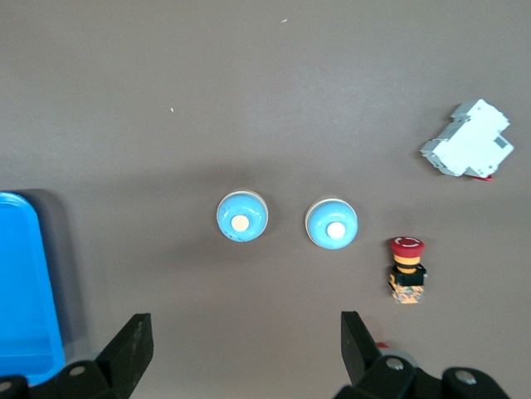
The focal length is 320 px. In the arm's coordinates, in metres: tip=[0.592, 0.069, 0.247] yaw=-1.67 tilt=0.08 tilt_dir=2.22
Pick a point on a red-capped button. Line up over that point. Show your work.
Red-capped button: at (406, 247)
Going straight down, the gripper lands at: (267, 218)
Offset right in the picture ~ 0.164 m
Offset up in the picture ~ -0.035 m
Picture right, in the arm's axes = (cos(yaw), sin(yaw)) = (cos(-1.67), sin(-1.67)) = (-0.099, -0.995)
Picture up, in the arm's axes = (-sin(yaw), cos(yaw)) = (0.995, -0.099)
Move = offset right * picture right + offset up * picture up = 0.164 * (-0.099, -0.995) + (-0.035) * (0.995, -0.099) = (-0.051, -0.160) m
Target = tip + move = (0.592, 0.069) + (-0.051, -0.160) = (0.541, -0.091) m
Distance to move = sqrt((-0.051)**2 + (-0.160)**2) = 0.168 m
Lined up already (within 0.02 m)? 0.168 >= 0.02, so no
